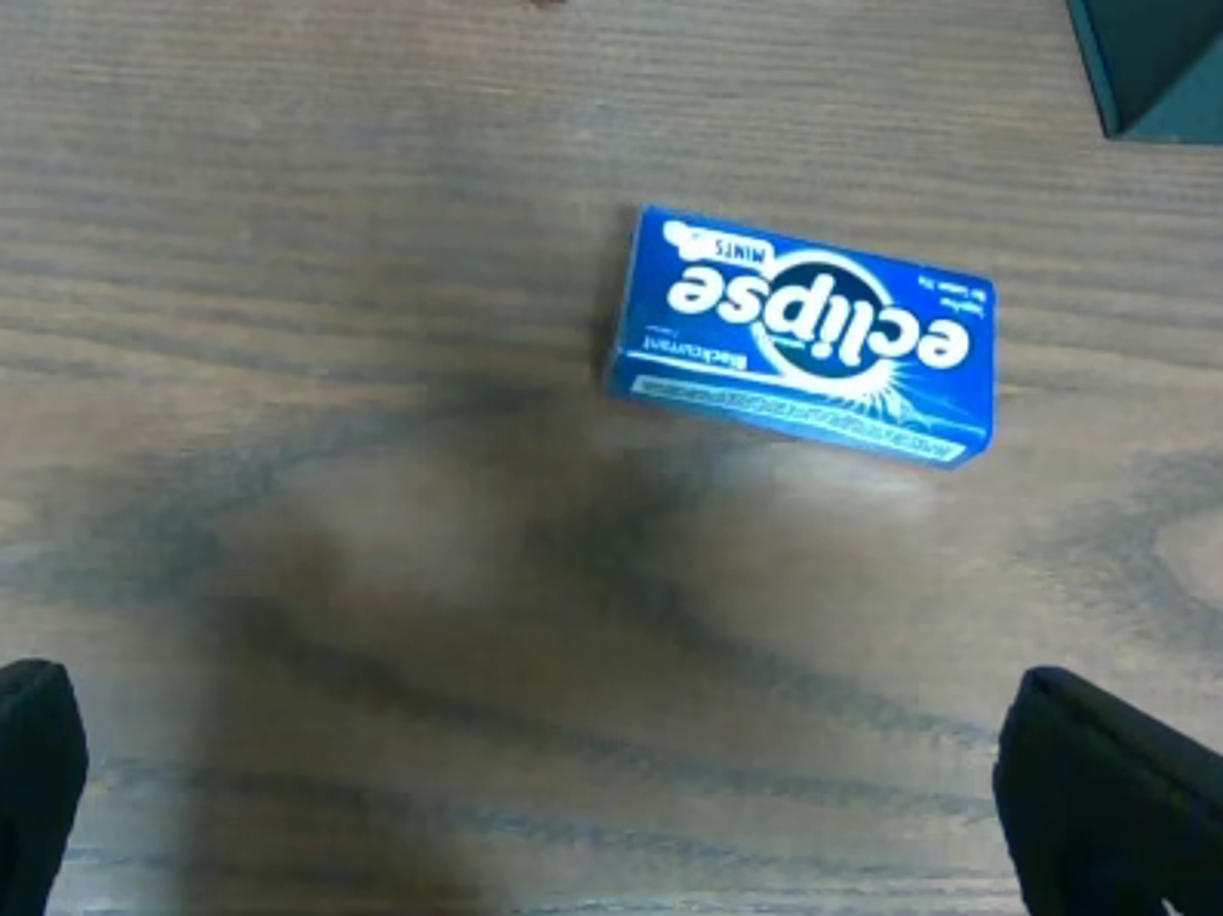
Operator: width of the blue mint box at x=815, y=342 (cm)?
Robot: approximately 3.9 cm
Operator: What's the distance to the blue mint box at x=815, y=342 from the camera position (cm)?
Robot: approximately 19.8 cm
